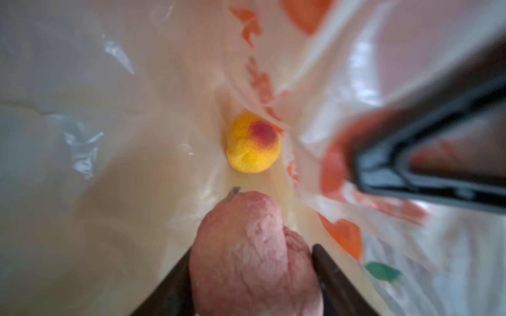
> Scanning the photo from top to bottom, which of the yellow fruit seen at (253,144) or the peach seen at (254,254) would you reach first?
the yellow fruit
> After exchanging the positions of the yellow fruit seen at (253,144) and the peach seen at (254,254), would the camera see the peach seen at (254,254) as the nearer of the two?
no
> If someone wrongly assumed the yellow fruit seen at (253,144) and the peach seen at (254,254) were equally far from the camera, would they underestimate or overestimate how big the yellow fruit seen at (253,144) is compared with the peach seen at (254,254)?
underestimate
